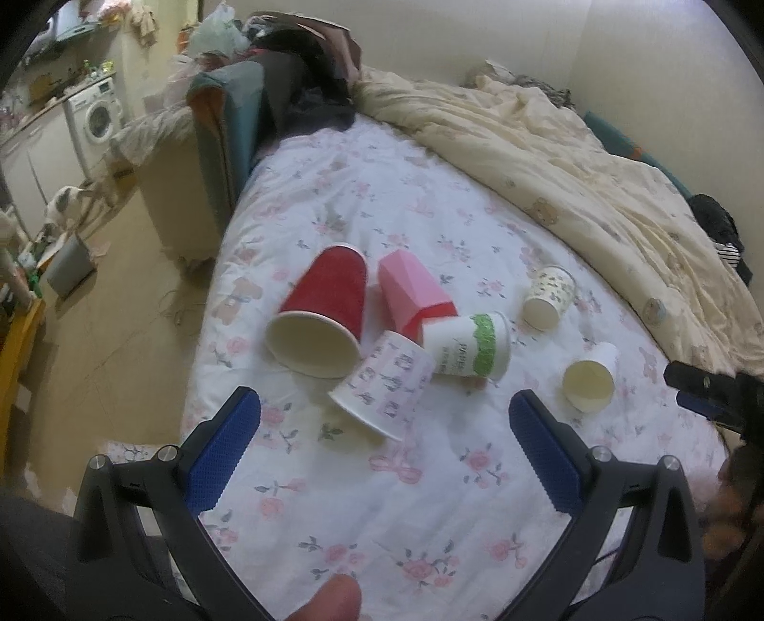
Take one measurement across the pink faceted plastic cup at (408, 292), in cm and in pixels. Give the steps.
Real span ≈ 5.6 cm
Edge pixels: (388, 306), (433, 277)
Span in pixels = sqrt((433 - 388)^2 + (306 - 277)^2) = 54 px
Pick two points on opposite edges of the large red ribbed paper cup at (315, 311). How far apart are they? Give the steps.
Real span ≈ 12.5 cm
Edge pixels: (309, 375), (321, 253)
Span in pixels = sqrt((321 - 309)^2 + (375 - 253)^2) = 123 px
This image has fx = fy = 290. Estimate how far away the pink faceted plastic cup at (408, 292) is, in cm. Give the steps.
Depth = focal length * real span / span in pixels = 290 * 5.6 / 54 = 30.1 cm
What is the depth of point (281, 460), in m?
0.214
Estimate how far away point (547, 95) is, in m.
1.063
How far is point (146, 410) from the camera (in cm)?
63.3
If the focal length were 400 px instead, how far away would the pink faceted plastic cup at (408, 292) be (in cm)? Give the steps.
Depth = focal length * real span / span in pixels = 400 * 5.6 / 54 = 41.5 cm
